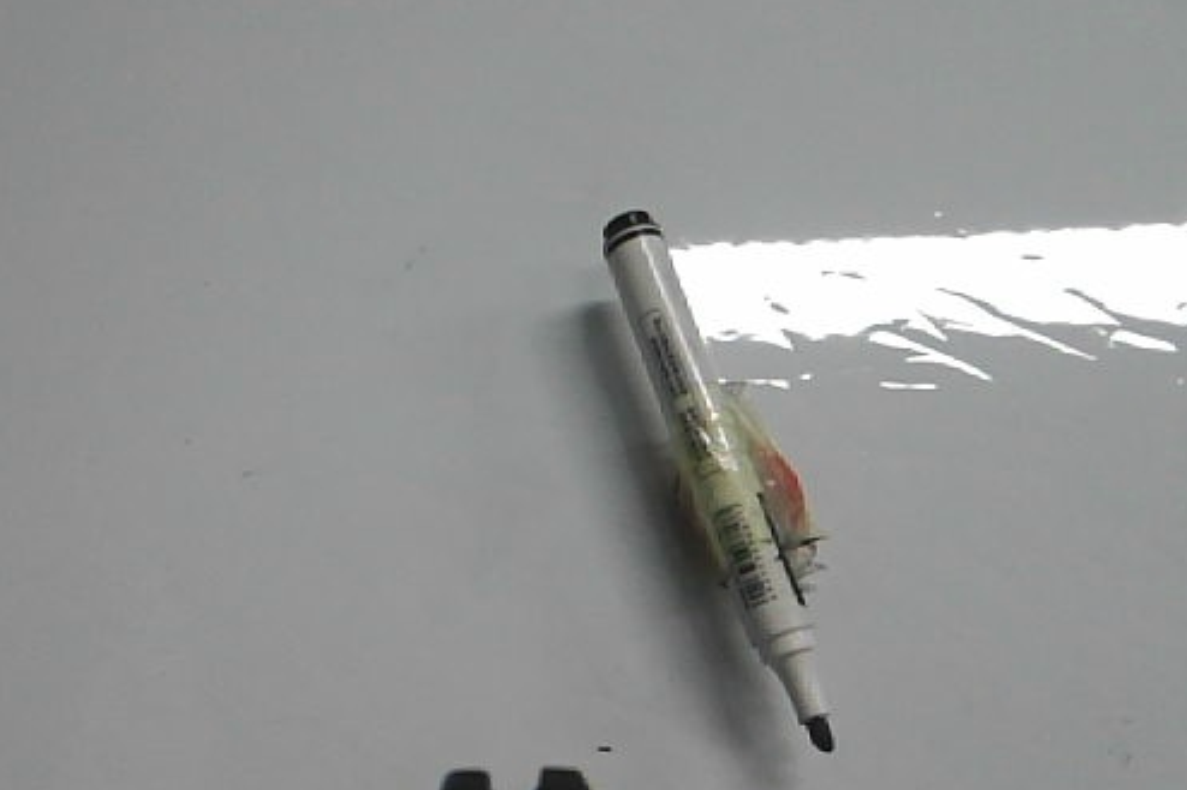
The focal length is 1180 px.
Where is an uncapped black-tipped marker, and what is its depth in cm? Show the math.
Pixel: (710, 471)
Endpoints: (633, 211), (815, 745)
Apparent size = sqrt((815 - 633)**2 + (745 - 211)**2) = 564 px
True size ~ 13.2 cm
Depth = focal length * true size / apparent size = 1180 * 13.2 / 564 = 27.6 cm
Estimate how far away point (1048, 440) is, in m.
0.296
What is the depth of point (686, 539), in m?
0.289
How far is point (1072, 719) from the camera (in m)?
0.274
